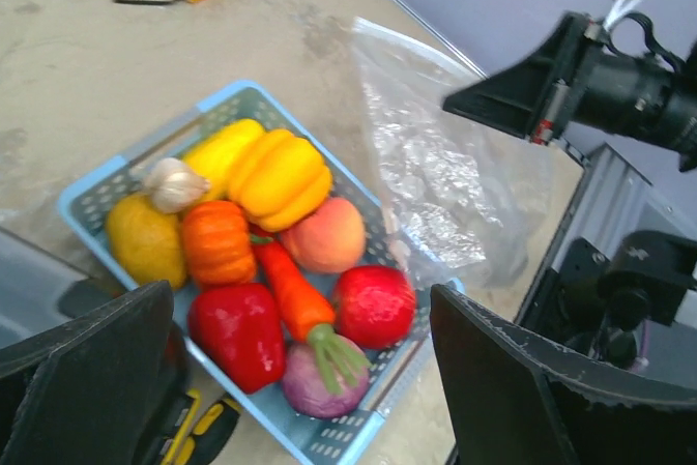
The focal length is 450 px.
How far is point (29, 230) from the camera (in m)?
0.391
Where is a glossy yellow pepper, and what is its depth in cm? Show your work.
Position in the image: (281, 174)
Edges: (245, 211), (314, 148)
Size in pixels = √((314 − 245)² + (211 − 148)²) = 93 px
Physical size ≈ 8.0 cm
Depth = focal length × physical size ÷ size in pixels = 450 × 8.0 ÷ 93 = 38.7 cm
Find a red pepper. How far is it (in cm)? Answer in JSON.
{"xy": [234, 325], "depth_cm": 35.1}
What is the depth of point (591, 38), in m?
0.324
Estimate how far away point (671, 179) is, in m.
0.670
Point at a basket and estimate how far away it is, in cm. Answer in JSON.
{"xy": [323, 441], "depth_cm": 36.6}
